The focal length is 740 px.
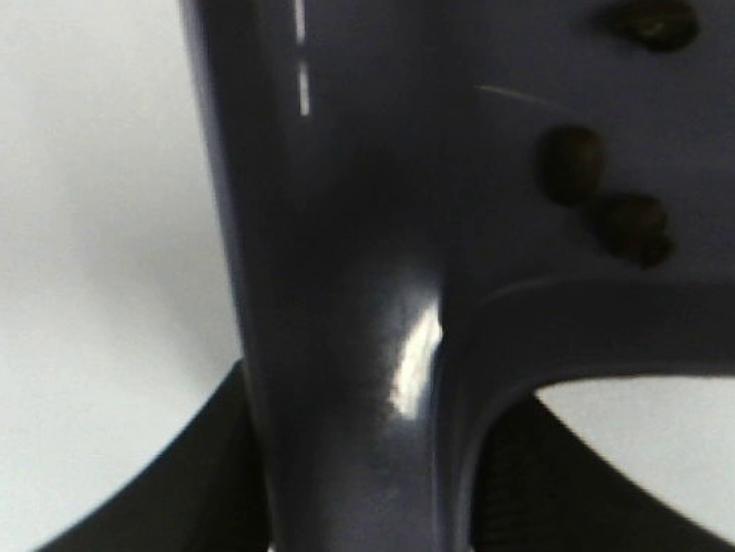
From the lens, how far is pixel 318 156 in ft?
0.436

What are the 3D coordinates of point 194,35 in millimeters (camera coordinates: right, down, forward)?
(-30, -42, 125)

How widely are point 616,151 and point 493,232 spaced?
26 mm

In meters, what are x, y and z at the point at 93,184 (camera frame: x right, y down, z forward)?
(-0.052, -0.017, 0.139)

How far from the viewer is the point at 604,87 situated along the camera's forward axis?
4.97 inches

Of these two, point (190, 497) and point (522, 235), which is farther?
point (522, 235)

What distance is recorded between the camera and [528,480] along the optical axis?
83 mm

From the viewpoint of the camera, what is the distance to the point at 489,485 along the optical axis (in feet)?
0.329

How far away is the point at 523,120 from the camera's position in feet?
0.423

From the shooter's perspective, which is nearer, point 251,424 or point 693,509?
point 251,424

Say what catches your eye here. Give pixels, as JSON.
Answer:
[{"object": "dustpan handle", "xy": [353, 413]}]

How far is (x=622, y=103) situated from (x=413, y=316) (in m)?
0.054

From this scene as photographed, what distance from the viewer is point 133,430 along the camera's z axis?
0.563 feet

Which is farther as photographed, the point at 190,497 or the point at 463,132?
the point at 463,132

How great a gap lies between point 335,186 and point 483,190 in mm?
27

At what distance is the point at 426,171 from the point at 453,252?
0.055 ft

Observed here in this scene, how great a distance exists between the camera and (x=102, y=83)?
129 millimetres

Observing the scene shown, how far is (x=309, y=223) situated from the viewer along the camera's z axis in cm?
13.7
